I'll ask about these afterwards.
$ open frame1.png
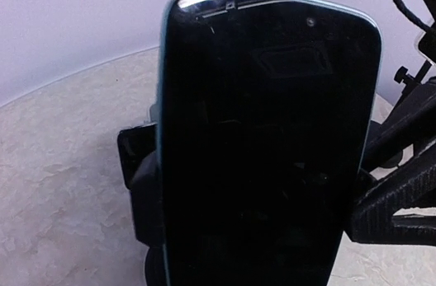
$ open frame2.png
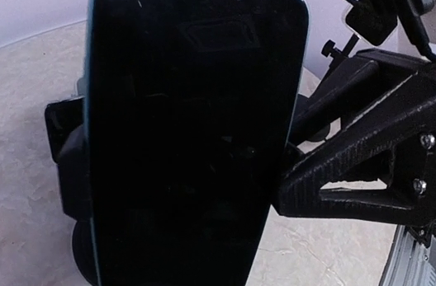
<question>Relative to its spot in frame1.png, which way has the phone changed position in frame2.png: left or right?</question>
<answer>left</answer>
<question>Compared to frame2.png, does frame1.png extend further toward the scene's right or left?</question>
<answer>left</answer>
